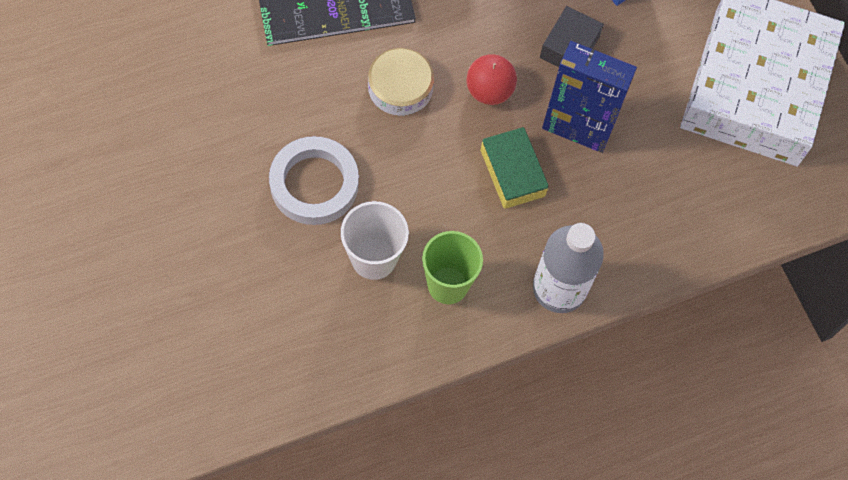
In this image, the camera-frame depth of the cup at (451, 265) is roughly 158 cm.
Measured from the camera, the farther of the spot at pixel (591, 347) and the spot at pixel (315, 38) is the spot at pixel (591, 347).
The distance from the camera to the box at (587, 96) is 156 cm.
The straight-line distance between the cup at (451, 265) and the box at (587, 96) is 26 cm.
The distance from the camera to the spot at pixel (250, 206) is 161 cm.
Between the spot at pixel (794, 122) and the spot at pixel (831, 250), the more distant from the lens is the spot at pixel (831, 250).
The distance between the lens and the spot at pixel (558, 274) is 147 cm.
